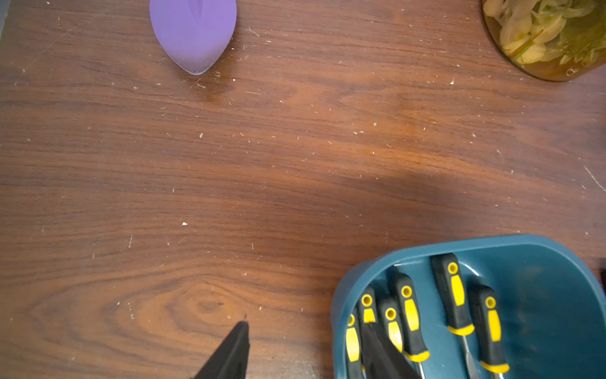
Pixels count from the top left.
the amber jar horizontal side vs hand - right
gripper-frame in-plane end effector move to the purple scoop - 0.095 m to the left and 0.134 m up
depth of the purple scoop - 0.183 m
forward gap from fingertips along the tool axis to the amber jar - 0.173 m
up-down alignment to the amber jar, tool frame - 0.130 m up
